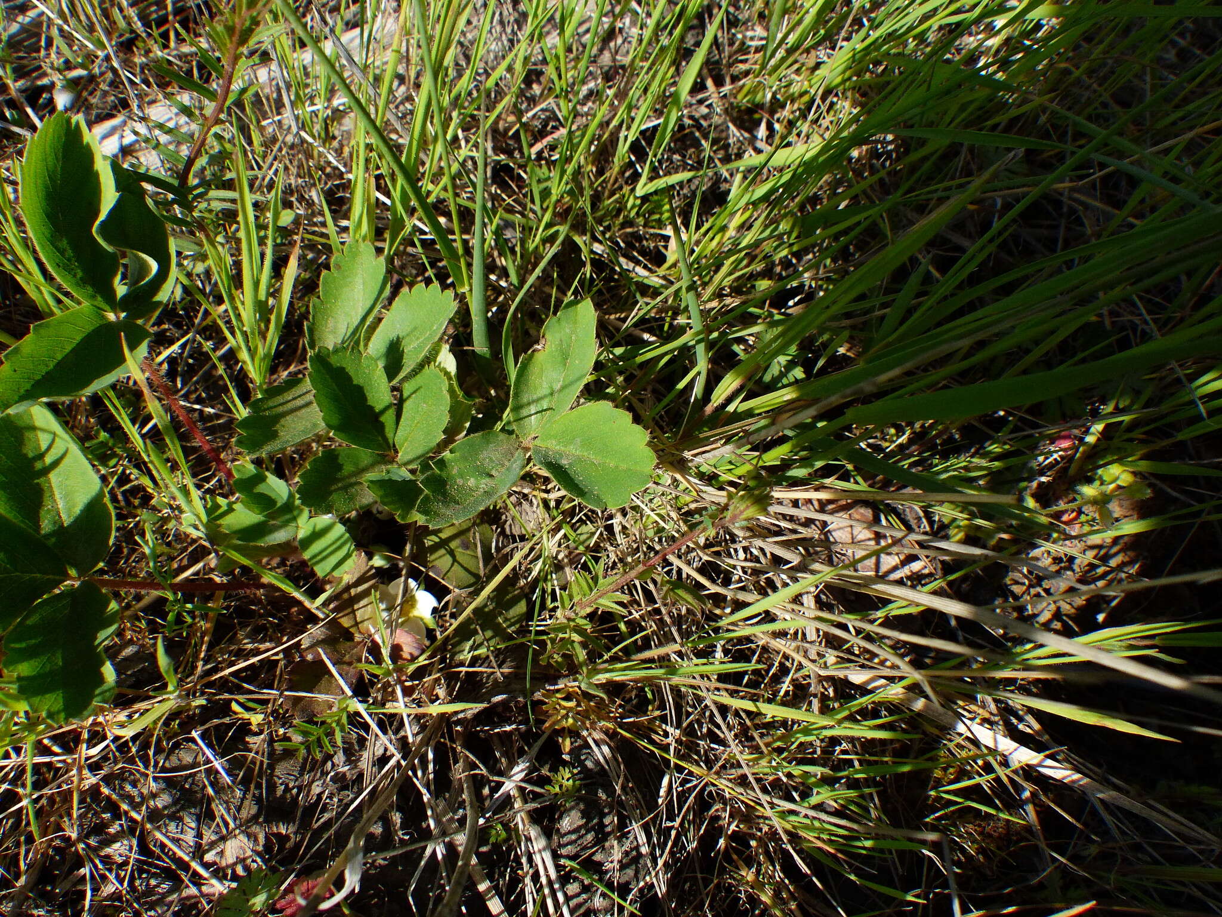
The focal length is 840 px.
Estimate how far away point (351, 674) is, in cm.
21.3
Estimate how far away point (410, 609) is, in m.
0.220
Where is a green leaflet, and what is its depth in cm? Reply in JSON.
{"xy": [70, 207], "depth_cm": 17.4}
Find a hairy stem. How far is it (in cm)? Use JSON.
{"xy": [186, 418], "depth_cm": 19.6}
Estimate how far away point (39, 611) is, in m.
0.170
